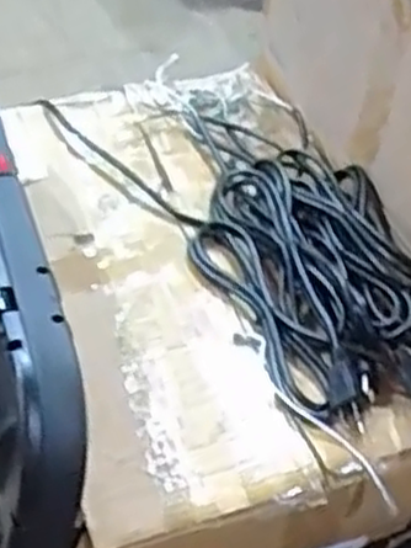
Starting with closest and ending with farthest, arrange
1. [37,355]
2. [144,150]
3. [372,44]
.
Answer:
1. [37,355]
2. [372,44]
3. [144,150]

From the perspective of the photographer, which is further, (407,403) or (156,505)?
(407,403)

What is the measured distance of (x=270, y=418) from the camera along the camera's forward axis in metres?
0.696

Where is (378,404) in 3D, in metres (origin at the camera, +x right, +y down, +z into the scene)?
(0.134, 0.101, 0.702)

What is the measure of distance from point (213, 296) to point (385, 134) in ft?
0.718

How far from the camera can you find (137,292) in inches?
31.73

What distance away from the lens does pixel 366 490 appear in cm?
68.2

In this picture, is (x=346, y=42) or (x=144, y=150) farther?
(x=144, y=150)

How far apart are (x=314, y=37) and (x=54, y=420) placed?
0.510 metres

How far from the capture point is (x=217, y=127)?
0.970 m

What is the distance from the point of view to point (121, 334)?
766 mm

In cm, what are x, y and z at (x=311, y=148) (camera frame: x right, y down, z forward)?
(10.9, -12.9, 92.9)

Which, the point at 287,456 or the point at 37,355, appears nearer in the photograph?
the point at 37,355

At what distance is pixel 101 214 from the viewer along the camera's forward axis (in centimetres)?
87.1

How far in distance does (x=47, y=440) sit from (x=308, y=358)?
0.774 ft

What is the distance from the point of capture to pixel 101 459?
665 millimetres

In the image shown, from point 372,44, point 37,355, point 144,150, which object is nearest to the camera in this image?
point 37,355

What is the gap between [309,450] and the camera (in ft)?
2.226

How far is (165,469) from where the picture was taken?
666mm

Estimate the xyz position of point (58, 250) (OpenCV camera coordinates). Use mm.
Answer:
(-134, -21, 834)

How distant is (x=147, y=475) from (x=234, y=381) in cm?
11.1

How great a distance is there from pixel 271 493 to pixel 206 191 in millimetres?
341

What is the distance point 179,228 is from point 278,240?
0.101 metres
